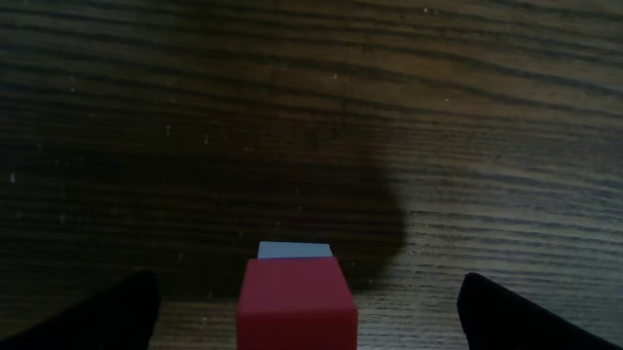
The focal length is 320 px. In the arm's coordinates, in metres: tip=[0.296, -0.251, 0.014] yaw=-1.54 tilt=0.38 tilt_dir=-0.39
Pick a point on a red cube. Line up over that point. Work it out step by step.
Red cube: at (296, 303)
Going straight down, the gripper lands at: (299, 263)
Error right in the picture ≈ -0.005 m
Error up in the picture ≈ 0.011 m (measured in the arm's xy plane; from this camera angle, the point appears below the landing spot)
Picture right, in the arm's axes = (cos(yaw), sin(yaw)) = (cos(-1.54), sin(-1.54)) = (0.031, -1.000)
Picture up, in the arm's axes = (-sin(yaw), cos(yaw)) = (1.000, 0.031)
Move = error right × picture right + error up × picture up = -0.005 × (0.031, -1.000) + 0.011 × (1.000, 0.031) = (0.011, 0.005) m
Target = tip + move = (0.296, -0.251) + (0.011, 0.005) = (0.307, -0.246) m
Distance to move = √(0.011² + 0.005²) = 0.012 m
Lined up before the move (within 0.02 m)? 0.012 < 0.02, so yes
